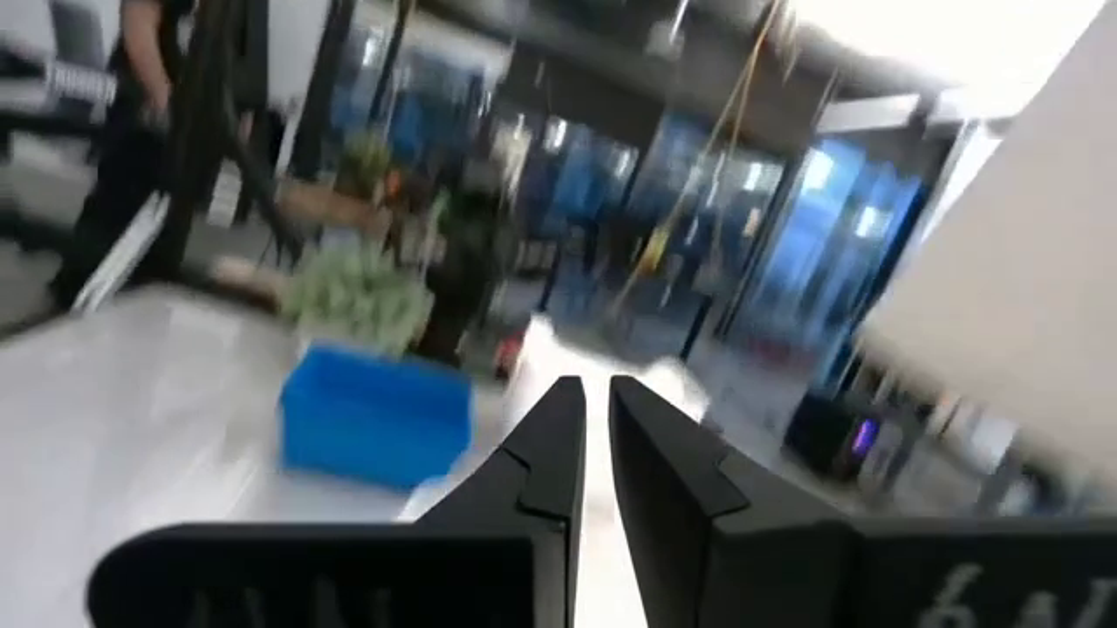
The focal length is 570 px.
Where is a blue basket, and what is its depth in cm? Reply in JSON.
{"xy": [393, 447], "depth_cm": 45.2}
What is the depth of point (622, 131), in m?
4.069
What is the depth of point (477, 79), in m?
3.728
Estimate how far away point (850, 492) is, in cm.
321.0
